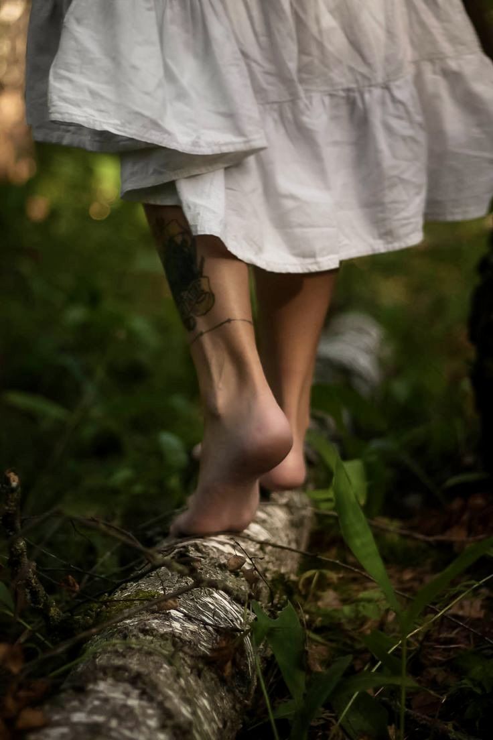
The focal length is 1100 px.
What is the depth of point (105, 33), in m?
1.192
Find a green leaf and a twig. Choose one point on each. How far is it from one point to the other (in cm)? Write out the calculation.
Green leaf: at (356, 524), depth ≈ 113.0 cm
Twig: at (129, 614), depth ≈ 104.7 cm
Gap in the image plane ≈ 23.7 cm
Depth gap = 113.0 - 104.7 = 8.3 cm
Distance = √(gap in the image plane² + depth gap²) = √(23.7² + 8.3²) = 25.1 cm
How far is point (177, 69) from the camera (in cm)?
121.6
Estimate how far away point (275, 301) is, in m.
1.414
